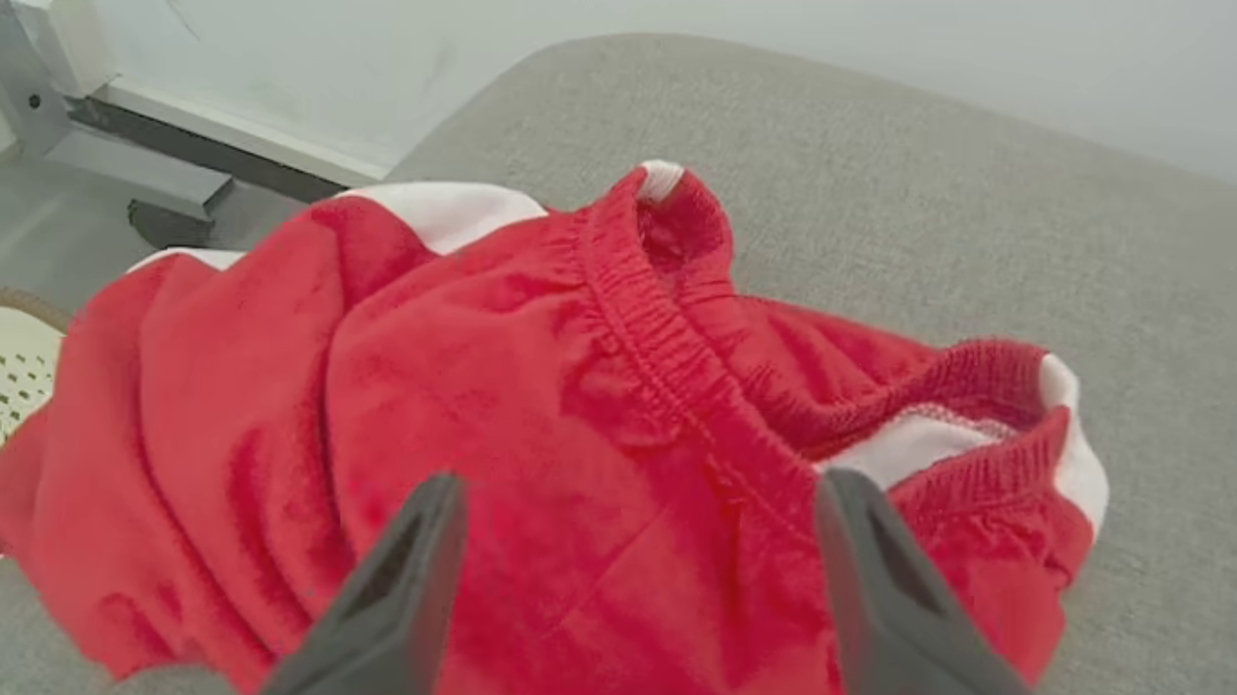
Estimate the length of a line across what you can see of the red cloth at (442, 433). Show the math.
Real span: about 27.1 cm
Opposite edges: (68, 331), (1062, 603)
Apparent span = sqrt((1062 - 68)^2 + (603 - 331)^2) = 1031 px
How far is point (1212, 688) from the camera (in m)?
0.194
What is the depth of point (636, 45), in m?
0.401
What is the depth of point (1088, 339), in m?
0.262
